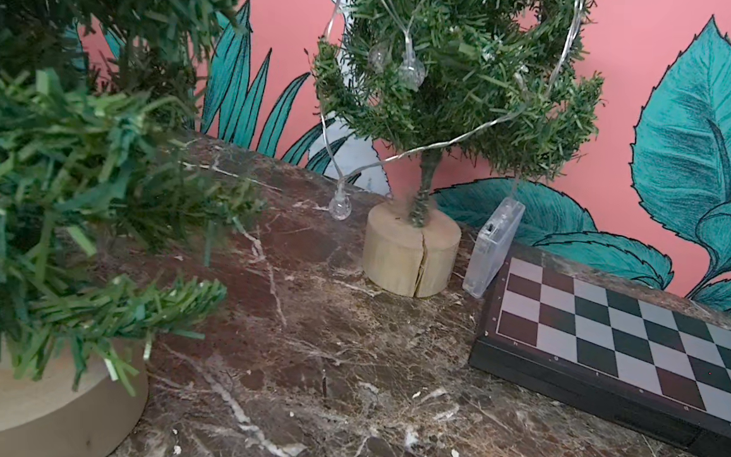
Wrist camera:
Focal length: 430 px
[INFO] which farther the surface at (642, 188) or the surface at (271, 165): The surface at (271, 165)
[INFO] which farther the surface at (29, 243) or the surface at (181, 299): The surface at (181, 299)
[INFO] which farther the surface at (575, 114) or the surface at (100, 420): The surface at (575, 114)
